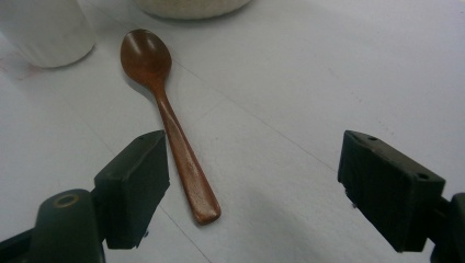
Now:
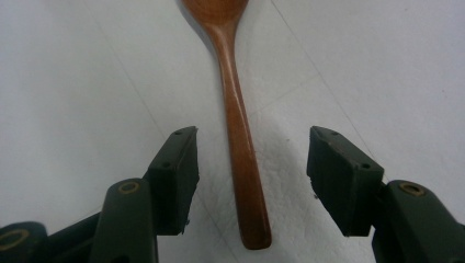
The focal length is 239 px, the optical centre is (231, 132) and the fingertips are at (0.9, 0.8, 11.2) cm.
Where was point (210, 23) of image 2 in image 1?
[146, 80]
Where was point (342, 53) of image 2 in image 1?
[238, 84]
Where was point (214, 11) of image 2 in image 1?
[148, 75]
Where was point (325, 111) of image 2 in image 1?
[238, 116]
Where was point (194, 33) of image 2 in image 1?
[137, 93]
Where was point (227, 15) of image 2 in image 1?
[157, 75]
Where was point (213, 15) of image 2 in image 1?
[148, 77]
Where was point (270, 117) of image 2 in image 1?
[199, 128]
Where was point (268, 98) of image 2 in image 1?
[195, 117]
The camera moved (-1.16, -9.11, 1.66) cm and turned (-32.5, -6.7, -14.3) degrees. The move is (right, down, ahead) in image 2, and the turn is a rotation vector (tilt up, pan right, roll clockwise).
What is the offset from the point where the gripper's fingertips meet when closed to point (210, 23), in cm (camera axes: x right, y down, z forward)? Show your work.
In image 1: (146, 80)
Lens distortion: small
Corrected for the turn = (146, 80) rotated by (32.5, 6.7, 14.3) degrees = (192, -125)
Parallax in y = -125 - 23 = -148 px
Pixels from centre = -125 - 132 = -257 px
Depth = (focal length * move down - pixels from centre * move ahead) / parallax = (239 * (-9.11) - (-257) * 1.66) / (-148) = (-2177.29 - (-426.62)) / (-148) = -1750.67 / (-148) = 11.8 cm
Right of the camera = (x - centre x) * depth / focal length = (210 - 231) * 11.8 / 239 = -1.0 cm
Down from the camera = (y - centre y) * depth / focal length = (23 - 132) * 11.8 / 239 = -5.4 cm
From the fingertips = (right, down, depth) - fingertips = (-1.0, -5.4, 11.8) - (0.9, 0.8, 11.2) = (-1.9, -6.2, 0.6) cm
Is that point where the fingertips would close? no
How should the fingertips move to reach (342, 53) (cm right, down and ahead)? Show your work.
In image 1: (238, 84)
Lens distortion: small
Corrected for the turn = (238, 84) rotated by (32.5, 6.7, 14.3) degrees = (312, -89)
Parallax in y = -89 - 53 = -142 px
Pixels from centre = -89 - 132 = -221 px
Depth = (focal length * move down - pixels from centre * move ahead) / parallax = (239 * (-9.11) - (-221) * 1.66) / (-142) = (-2177.29 - (-366.86)) / (-142) = -1810.43 / (-142) = 12.7 cm
Right of the camera = (x - centre x) * depth / focal length = (342 - 231) * 12.7 / 239 = 5.9 cm
Down from the camera = (y - centre y) * depth / focal length = (53 - 132) * 12.7 / 239 = -4.2 cm
From the fingertips = (right, down, depth) - fingertips = (5.9, -4.2, 12.7) - (0.9, 0.8, 11.2) = (5.0, -5.0, 1.5) cm
Is that point where the fingertips would close? no
